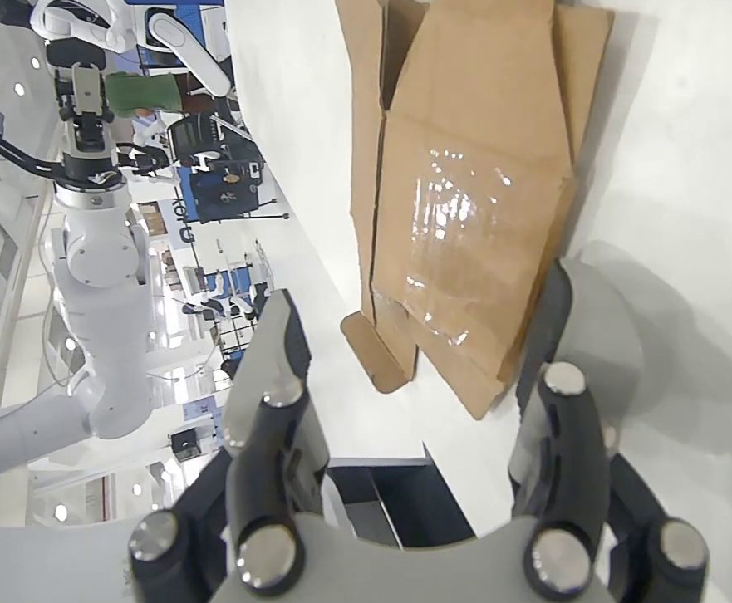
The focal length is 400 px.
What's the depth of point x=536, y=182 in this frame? Maybe 104mm.
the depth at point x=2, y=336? 4829mm.
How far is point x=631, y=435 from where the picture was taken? Close to 108mm.
